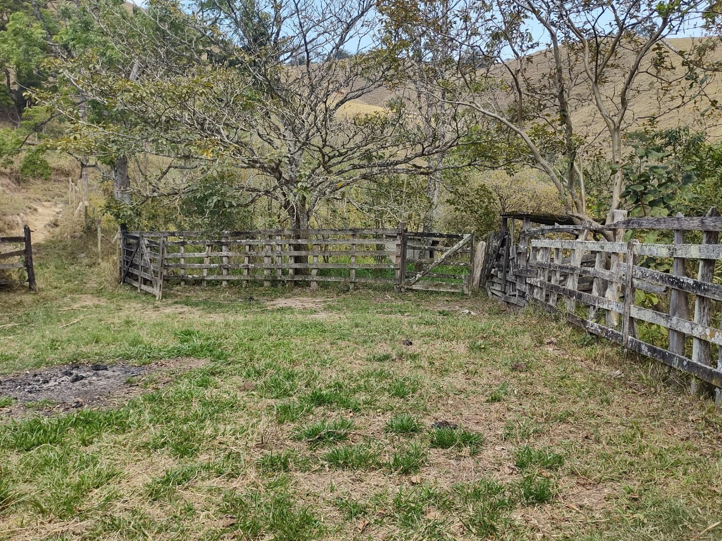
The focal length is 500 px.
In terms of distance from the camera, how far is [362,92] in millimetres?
13549

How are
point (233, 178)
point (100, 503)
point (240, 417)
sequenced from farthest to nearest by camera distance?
point (233, 178) > point (240, 417) > point (100, 503)

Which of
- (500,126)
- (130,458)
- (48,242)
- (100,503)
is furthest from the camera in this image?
(48,242)

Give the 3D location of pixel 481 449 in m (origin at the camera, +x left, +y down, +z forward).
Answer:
(-0.92, 1.36, 3.72)

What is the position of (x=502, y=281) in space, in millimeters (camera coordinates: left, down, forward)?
(-3241, 254, 11247)

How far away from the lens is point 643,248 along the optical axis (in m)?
5.19

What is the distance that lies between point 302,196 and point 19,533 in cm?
1111

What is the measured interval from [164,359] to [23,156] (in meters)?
27.2

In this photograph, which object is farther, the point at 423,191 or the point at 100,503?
the point at 423,191

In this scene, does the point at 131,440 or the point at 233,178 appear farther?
the point at 233,178

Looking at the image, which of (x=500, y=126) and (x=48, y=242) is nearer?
(x=500, y=126)

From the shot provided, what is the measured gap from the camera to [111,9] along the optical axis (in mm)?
14211

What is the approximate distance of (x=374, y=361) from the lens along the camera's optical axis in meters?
6.11

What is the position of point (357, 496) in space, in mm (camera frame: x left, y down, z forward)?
(22, 1446, 3145)

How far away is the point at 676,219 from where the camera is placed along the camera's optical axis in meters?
4.66

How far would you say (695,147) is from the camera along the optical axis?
351 inches

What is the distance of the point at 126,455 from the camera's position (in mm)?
3728

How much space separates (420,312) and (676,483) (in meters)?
7.08

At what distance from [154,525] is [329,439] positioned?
1.39 m

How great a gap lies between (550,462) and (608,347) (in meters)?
2.89

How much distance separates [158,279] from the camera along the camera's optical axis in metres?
12.6

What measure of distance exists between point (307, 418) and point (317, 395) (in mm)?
425

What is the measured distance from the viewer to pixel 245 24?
1352cm
